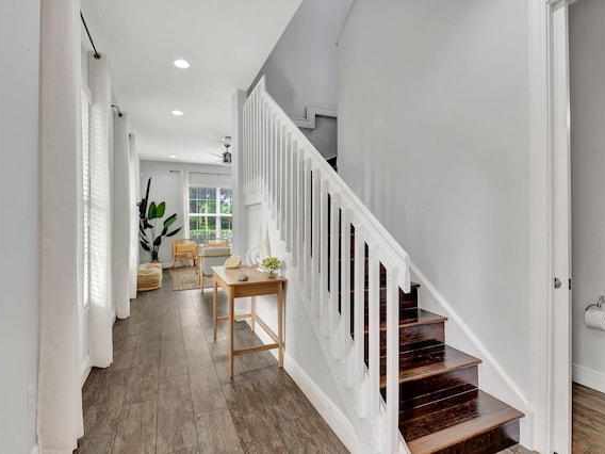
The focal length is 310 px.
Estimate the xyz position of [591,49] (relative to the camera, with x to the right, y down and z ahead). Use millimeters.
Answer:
(1975, -1214, 2164)

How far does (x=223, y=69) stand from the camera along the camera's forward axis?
3040 millimetres

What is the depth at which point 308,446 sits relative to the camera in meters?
1.63

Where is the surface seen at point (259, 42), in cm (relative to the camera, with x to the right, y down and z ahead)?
(-37, -157, 260)

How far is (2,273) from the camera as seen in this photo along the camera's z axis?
1.12 metres

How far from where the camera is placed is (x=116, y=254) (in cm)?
356

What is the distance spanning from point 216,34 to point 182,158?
5443 millimetres

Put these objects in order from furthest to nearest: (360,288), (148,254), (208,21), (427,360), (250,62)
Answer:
(148,254) > (250,62) > (208,21) > (427,360) > (360,288)

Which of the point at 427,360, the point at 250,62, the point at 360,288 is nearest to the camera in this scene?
the point at 360,288

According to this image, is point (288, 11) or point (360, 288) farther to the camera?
point (288, 11)

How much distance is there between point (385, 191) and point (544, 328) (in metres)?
1.49

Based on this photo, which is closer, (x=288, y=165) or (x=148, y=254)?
(x=288, y=165)

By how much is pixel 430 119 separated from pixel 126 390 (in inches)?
115

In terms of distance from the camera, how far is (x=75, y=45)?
1576mm

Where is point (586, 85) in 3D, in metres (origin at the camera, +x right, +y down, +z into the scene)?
(1.96, -0.98, 2.19)

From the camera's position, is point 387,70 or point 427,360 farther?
point 387,70

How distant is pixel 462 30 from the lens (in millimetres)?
2055

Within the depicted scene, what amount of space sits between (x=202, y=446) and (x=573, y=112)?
319 cm

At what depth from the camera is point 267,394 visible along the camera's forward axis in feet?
6.91

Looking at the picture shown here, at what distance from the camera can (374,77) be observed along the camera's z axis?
2.83 metres

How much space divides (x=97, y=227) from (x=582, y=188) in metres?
3.74

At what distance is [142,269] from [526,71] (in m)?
5.84

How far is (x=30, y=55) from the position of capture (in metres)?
1.32
